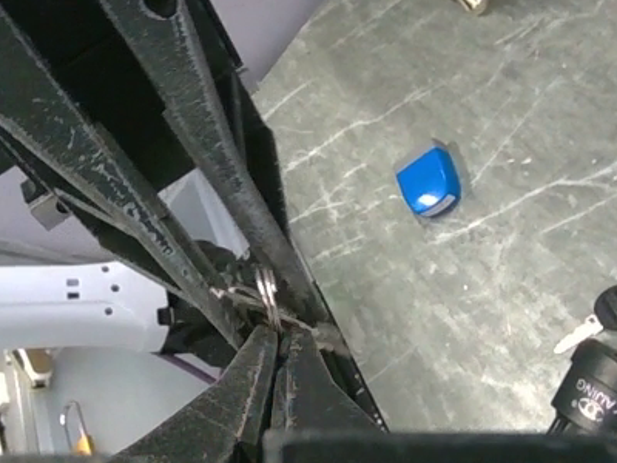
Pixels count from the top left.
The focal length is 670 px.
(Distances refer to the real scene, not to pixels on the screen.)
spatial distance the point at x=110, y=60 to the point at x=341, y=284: 17.4in
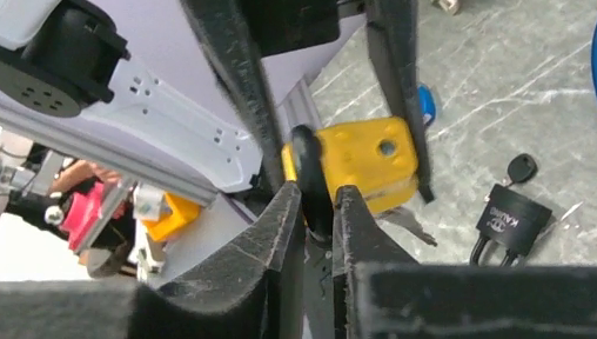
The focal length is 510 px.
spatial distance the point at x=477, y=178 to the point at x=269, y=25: 14.5in
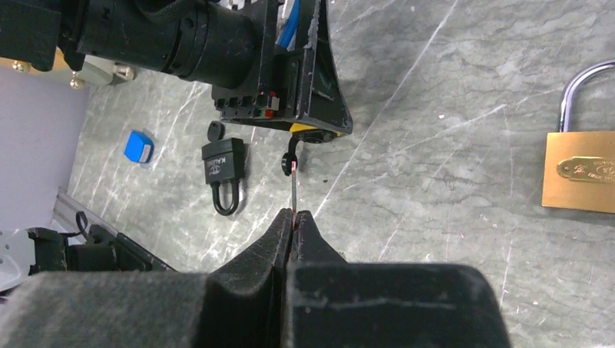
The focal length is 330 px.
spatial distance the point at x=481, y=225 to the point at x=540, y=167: 2.3in
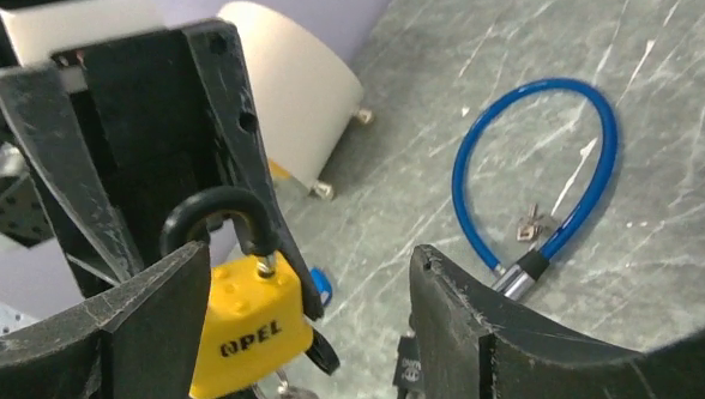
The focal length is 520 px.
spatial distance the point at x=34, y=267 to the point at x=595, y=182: 30.0in
